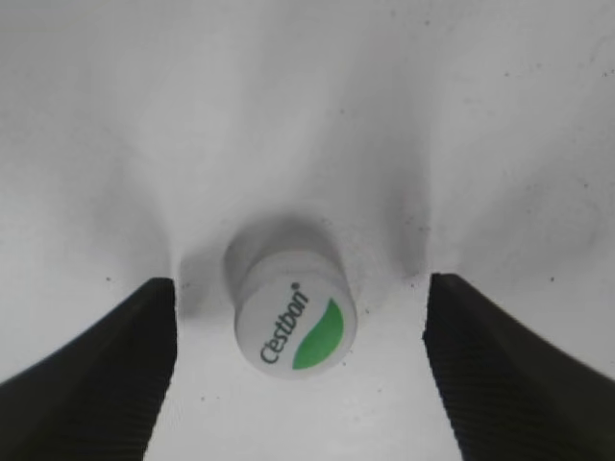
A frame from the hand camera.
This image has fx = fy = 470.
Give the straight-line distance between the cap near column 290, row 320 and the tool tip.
Distance is 0.8 cm.

